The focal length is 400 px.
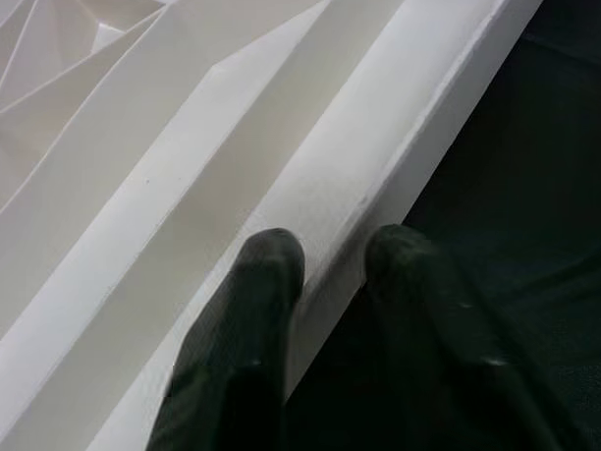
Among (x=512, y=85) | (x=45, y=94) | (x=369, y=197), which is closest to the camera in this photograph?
(x=369, y=197)

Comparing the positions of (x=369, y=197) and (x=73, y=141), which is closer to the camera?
(x=369, y=197)

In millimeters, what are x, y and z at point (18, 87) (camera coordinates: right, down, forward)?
(-124, -60, 174)

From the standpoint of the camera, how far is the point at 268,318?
63 mm

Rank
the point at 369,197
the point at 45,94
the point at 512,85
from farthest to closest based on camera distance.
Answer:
1. the point at 45,94
2. the point at 512,85
3. the point at 369,197

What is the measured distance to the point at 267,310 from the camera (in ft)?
0.211

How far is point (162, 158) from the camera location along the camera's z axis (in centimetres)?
16.5

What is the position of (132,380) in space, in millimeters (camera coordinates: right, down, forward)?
(-53, 49, 125)

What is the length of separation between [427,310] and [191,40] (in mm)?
150

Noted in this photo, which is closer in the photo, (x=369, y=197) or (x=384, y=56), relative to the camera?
(x=369, y=197)

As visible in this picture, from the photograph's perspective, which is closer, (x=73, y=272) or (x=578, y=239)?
(x=578, y=239)

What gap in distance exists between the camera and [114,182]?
16.6 cm

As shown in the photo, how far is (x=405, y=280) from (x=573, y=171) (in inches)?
2.83

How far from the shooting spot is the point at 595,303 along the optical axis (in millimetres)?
96

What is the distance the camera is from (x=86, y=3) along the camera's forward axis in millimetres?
195

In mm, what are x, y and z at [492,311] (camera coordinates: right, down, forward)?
(30, 14, 63)

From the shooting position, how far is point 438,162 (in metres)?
0.123

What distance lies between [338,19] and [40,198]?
0.128 meters

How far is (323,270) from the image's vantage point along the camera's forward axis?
0.092 metres

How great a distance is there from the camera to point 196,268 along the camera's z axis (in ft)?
0.426

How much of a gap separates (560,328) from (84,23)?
23.7cm

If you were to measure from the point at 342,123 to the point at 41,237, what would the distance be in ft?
0.401

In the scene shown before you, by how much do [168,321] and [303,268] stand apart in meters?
0.061
